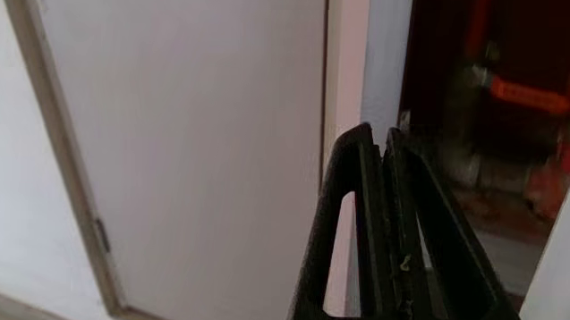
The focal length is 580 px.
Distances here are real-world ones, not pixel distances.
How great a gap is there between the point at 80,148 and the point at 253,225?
1.240ft

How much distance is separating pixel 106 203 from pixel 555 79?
3.027 feet

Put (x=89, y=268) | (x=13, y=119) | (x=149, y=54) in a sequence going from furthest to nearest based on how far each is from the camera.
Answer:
(x=89, y=268)
(x=13, y=119)
(x=149, y=54)

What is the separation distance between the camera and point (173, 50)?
0.919 metres

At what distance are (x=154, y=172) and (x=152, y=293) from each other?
0.404 metres

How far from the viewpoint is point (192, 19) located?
34.17 inches

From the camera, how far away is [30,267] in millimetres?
1495

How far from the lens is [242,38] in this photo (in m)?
0.850

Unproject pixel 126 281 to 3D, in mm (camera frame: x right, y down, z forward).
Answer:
(-370, 287, 1404)

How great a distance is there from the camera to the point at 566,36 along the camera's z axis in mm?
610

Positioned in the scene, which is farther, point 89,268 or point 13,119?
point 89,268

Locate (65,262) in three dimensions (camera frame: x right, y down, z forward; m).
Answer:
(-0.510, 0.241, 1.402)

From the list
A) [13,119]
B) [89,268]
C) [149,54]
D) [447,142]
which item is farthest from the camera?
[89,268]

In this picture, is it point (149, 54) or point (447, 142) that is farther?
point (149, 54)

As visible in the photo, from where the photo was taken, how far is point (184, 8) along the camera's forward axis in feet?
2.824

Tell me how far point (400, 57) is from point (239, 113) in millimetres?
462

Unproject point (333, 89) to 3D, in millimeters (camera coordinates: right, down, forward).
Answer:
(71, -101, 838)

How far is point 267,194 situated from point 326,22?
14.01 inches

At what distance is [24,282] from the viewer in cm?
156.0

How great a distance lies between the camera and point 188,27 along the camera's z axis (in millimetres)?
878

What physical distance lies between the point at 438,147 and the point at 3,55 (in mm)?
789

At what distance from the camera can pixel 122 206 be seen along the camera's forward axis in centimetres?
122.3

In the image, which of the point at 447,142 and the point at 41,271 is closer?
the point at 447,142
